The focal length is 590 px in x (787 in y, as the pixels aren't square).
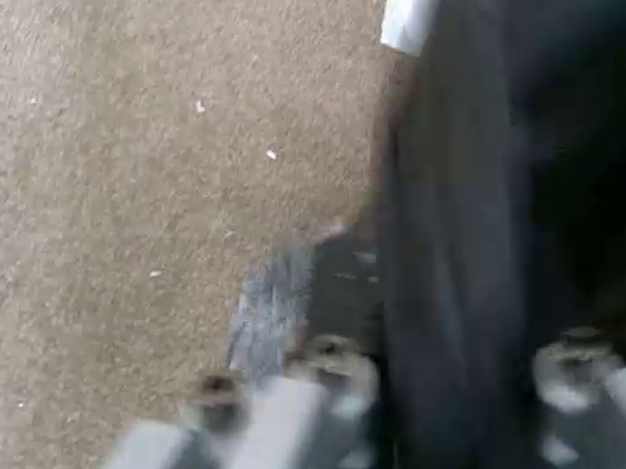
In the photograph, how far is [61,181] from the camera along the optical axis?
1.170 feet

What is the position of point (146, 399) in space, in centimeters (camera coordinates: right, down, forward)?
(-9.2, 6.8, 34.7)

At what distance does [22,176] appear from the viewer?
35.4 centimetres

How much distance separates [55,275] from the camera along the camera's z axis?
349 millimetres

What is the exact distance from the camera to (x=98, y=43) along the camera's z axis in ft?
1.220

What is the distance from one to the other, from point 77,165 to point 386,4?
21.7cm

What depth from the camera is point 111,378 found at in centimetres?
34.6

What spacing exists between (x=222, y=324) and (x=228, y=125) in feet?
0.304

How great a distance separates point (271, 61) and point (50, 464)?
0.215 m

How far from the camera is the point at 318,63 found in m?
0.394

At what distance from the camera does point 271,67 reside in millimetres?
388

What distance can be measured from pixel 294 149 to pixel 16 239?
16.2 centimetres

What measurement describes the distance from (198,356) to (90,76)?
0.142m

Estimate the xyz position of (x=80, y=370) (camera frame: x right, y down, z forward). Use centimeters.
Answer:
(-12.6, 5.5, 34.5)

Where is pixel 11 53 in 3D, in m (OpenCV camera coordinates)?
(-0.176, -0.080, 0.363)

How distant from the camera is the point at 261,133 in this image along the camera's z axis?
0.379 meters

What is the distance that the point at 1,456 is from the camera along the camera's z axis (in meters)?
0.334

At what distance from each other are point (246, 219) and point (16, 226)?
0.127 meters
